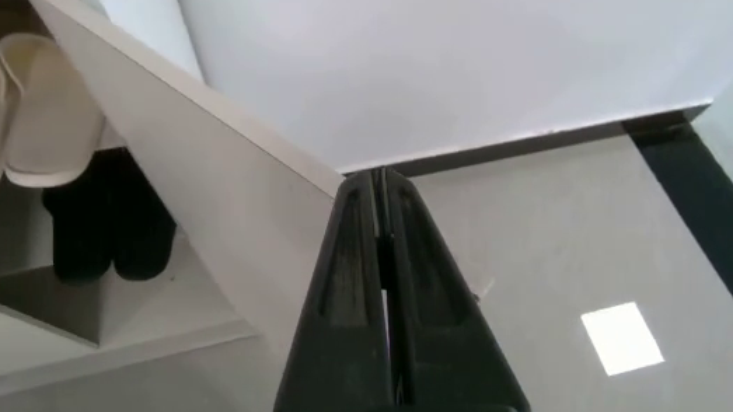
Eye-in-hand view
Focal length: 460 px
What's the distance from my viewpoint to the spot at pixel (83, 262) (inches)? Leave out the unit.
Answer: 24.3
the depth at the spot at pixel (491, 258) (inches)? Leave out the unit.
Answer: 36.8
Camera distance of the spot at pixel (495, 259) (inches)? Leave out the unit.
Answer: 36.9
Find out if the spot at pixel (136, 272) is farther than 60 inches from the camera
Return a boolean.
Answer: False
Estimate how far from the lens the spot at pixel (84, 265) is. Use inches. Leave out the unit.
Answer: 24.1
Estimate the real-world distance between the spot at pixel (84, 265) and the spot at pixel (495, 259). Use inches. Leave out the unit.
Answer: 28.6
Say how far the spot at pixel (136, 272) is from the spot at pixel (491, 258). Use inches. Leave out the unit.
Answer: 25.6
